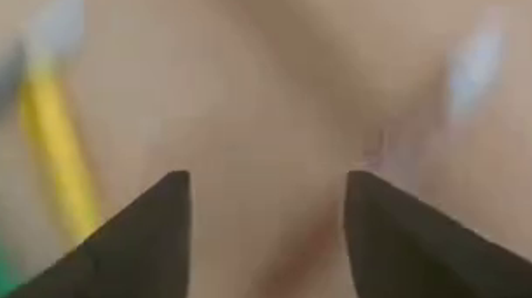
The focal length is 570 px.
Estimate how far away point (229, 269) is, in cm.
20.7
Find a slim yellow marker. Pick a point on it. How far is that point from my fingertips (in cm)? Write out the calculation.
Where the fingertips would meet: pixel (273, 196), depth ≈ 10.9 cm
Slim yellow marker: pixel (54, 35), depth ≈ 22.9 cm
Forward = object depth − fingertip depth = 22.9 − 10.9 = 12.0 cm
Right of the fingertips ≈ -7.7 cm
Down from the fingertips ≈ -4.4 cm
Distance = √(forward² + right² + down²) = √(12.0² + (-7.7)² + (-4.4)²) = 14.9 cm
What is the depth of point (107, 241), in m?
0.07
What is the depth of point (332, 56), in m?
0.23
